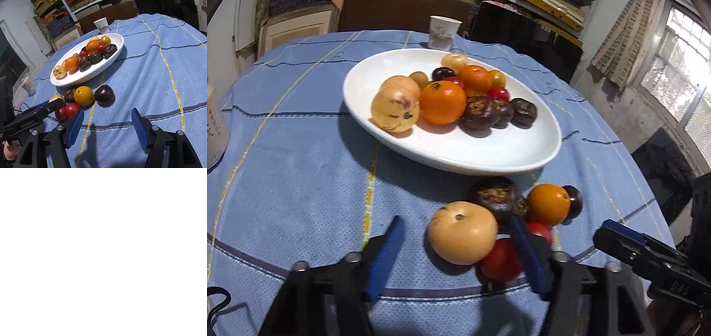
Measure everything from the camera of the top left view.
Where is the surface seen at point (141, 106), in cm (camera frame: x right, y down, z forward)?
(5.6, 3.4, 12.3)

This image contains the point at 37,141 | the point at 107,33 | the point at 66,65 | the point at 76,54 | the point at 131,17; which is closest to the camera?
the point at 37,141

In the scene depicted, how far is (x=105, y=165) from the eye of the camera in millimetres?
86

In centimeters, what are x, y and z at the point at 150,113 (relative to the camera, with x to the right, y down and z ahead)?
(6.4, 4.1, 11.1)

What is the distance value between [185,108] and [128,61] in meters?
0.16

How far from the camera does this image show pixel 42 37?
1.23m

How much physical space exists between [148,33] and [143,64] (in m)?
0.20

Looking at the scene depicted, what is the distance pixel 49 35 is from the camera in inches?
53.78

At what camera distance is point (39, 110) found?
0.12 m

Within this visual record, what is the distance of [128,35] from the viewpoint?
12.48 inches

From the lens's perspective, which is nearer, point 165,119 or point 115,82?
point 165,119

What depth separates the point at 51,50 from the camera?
4.803 feet

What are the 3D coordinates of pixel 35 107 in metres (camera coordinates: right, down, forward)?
(-0.172, 0.057, 0.180)

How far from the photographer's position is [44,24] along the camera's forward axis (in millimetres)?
1212

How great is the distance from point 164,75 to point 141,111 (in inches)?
3.16

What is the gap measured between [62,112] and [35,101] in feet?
0.80

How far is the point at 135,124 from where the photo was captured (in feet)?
0.31

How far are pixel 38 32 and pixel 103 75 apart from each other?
173.2 cm

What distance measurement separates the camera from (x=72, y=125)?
8.0cm

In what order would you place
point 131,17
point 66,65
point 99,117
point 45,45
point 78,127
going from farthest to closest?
point 45,45 > point 131,17 > point 66,65 > point 99,117 > point 78,127

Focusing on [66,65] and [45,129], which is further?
[66,65]

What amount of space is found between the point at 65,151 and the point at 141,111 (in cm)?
10.8
